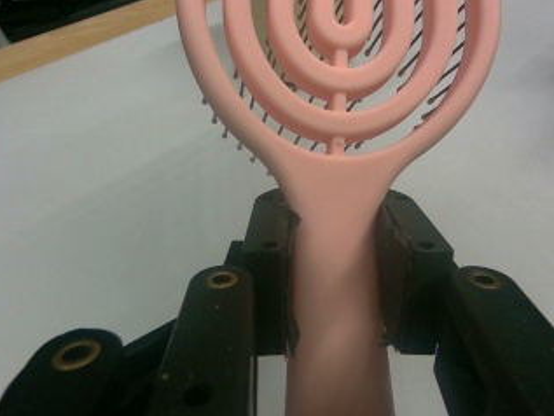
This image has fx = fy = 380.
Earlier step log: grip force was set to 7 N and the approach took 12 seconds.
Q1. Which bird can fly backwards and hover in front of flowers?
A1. The hummingbird

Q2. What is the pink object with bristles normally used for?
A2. Brushing or detangling hair

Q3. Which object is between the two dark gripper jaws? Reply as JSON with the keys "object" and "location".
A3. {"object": "pink hairbrush", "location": "between the gripper jaws"}

Q4. Depth estimate for the brush handle at pixel column 336, row 261, please.
A4. 0.089 metres

Q5. which one closer to camera, the spot at pixel column 177, row 147 or the spot at pixel column 55, row 81?
A5. the spot at pixel column 177, row 147

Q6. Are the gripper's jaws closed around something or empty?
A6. The gripper's jaws are closed around something.

Q7. Pick the nearer of the spot at pixel column 318, row 285 and the spot at pixel column 107, row 215.
A7. the spot at pixel column 318, row 285

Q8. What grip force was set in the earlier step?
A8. The grip force was set to 7 N.

Q9. The spot at pixel column 212, row 138 and the spot at pixel column 42, row 277: which of them is farther from the lens?
A9. the spot at pixel column 212, row 138

